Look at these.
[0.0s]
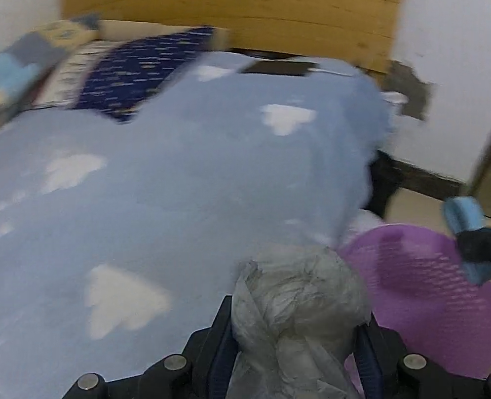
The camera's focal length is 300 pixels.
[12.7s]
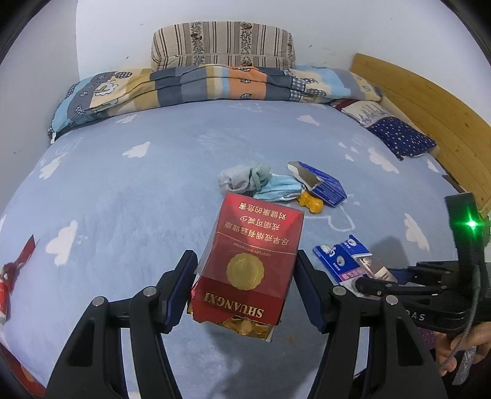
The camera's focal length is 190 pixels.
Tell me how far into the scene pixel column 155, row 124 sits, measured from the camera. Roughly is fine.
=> 21 inches
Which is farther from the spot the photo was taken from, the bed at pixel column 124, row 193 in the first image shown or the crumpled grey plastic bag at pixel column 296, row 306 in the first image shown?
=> the bed
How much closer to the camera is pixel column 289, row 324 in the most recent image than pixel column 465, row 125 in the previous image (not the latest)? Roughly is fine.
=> 20 inches
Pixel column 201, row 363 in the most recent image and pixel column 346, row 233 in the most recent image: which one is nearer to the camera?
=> pixel column 201, row 363 in the most recent image
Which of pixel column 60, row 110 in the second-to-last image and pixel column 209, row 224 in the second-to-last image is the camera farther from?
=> pixel column 60, row 110 in the second-to-last image
